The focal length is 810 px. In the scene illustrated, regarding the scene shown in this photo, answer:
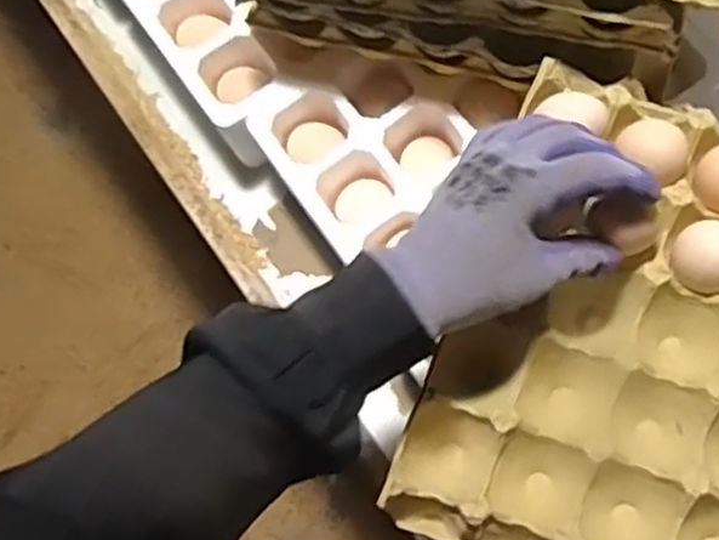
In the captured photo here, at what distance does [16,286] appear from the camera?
1.640 m

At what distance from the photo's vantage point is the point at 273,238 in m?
0.643

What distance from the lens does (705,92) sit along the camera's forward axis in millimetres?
546

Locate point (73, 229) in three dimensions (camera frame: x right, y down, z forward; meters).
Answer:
(-0.537, -0.075, 1.651)

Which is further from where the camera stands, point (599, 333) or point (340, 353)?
point (599, 333)

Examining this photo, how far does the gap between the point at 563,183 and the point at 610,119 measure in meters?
0.116

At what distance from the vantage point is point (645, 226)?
1.323 feet

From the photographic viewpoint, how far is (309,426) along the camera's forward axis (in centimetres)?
36.0

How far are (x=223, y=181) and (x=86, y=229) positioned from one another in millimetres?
1062

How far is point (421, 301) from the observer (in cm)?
36.3

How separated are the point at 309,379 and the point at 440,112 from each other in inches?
11.07

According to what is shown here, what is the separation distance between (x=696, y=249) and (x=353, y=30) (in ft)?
0.869

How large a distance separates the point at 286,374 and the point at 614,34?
0.285m

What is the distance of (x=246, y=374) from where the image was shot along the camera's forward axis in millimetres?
362

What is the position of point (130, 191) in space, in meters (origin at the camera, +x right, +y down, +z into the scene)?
(-0.427, -0.150, 1.634)

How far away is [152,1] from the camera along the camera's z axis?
2.106 feet

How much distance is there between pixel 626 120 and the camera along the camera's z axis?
45.3 cm

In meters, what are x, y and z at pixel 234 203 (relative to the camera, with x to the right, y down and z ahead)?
(-0.094, -0.052, 0.660)

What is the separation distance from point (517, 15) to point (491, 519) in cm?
29.1
